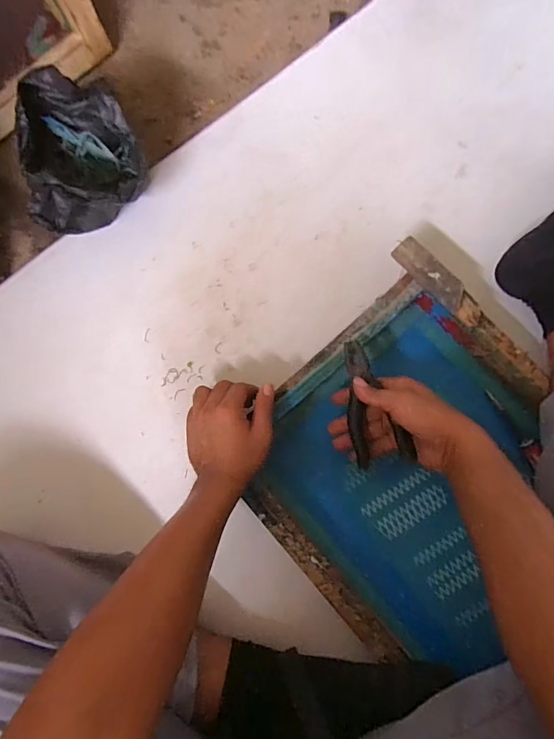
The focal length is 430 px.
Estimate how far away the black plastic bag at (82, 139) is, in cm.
57.0
